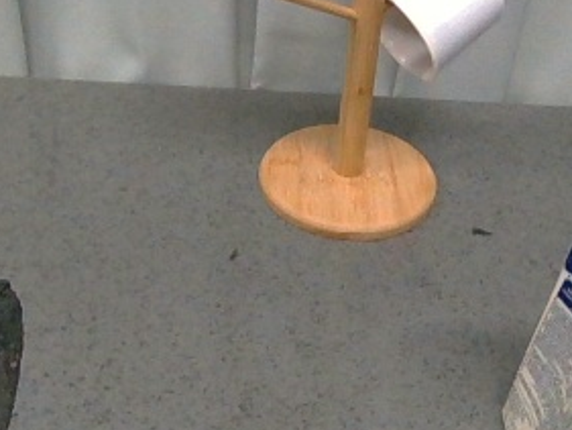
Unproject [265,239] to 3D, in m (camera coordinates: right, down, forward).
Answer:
(-0.014, 0.016, 0.554)

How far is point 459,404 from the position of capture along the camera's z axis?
17.75 inches

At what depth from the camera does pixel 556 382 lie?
1.275 ft

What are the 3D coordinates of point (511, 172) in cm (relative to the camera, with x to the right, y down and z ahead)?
(17.7, -3.4, 63.7)

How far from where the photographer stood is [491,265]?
1.787ft

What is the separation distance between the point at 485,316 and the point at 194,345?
0.589ft

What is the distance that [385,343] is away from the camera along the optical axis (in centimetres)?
48.3

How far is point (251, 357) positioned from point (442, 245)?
168mm

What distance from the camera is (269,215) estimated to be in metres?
0.57

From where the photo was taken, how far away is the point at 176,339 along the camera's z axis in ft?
1.56

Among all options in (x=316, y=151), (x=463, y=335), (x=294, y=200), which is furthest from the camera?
(x=316, y=151)

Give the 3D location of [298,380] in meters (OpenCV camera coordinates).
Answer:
(0.007, 0.091, 0.457)

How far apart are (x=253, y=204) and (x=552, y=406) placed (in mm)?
264

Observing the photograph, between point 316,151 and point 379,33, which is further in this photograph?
point 316,151

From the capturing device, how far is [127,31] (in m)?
0.69

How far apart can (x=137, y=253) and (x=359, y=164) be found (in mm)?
172

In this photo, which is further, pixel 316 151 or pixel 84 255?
pixel 316 151

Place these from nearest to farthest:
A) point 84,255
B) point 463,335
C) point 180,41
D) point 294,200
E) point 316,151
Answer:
point 463,335 < point 84,255 < point 294,200 < point 316,151 < point 180,41

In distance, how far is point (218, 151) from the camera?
63.5cm

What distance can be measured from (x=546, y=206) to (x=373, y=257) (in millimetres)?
150

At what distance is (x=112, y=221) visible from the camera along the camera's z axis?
558 millimetres

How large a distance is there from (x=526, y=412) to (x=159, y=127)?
1.214 ft

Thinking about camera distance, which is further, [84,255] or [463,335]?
[84,255]
